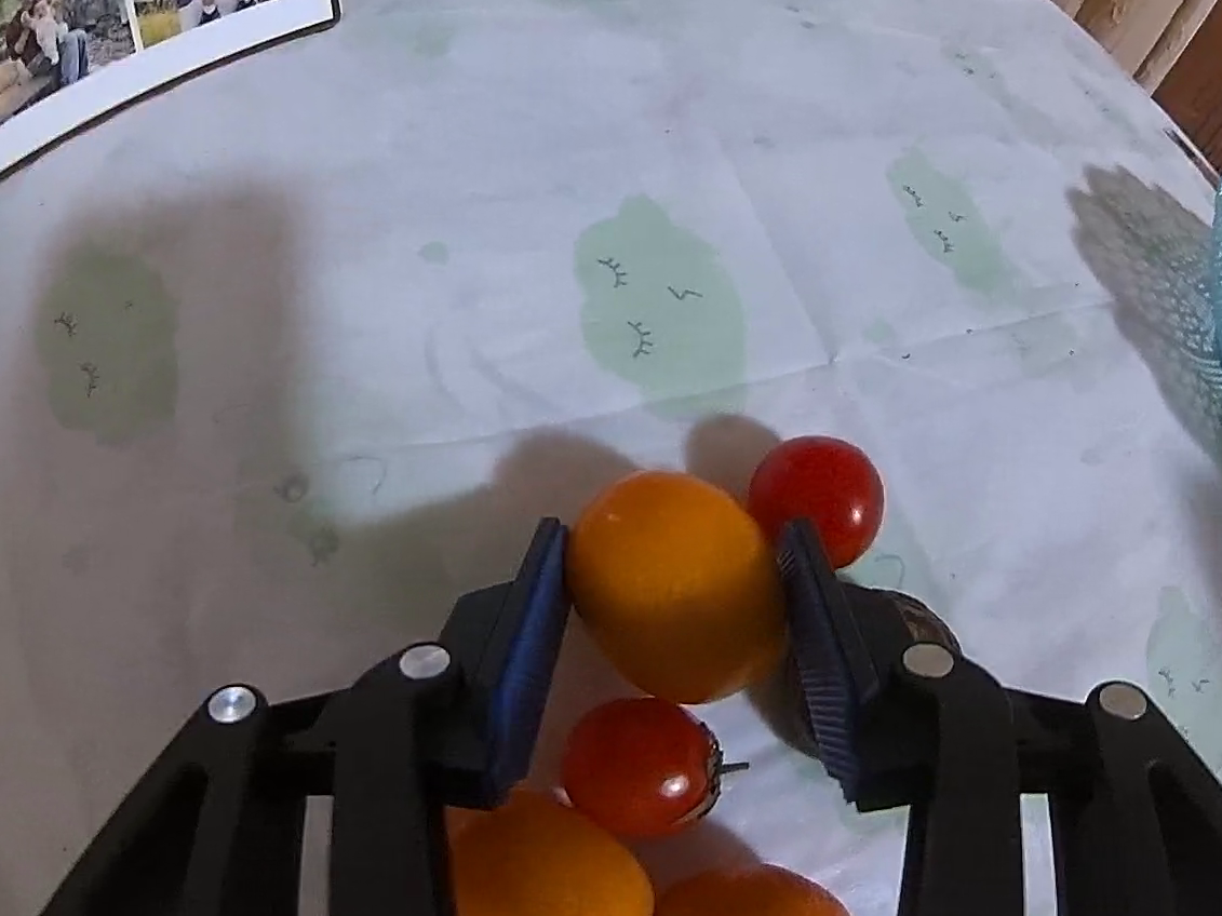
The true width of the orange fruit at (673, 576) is 3.3 centimetres.
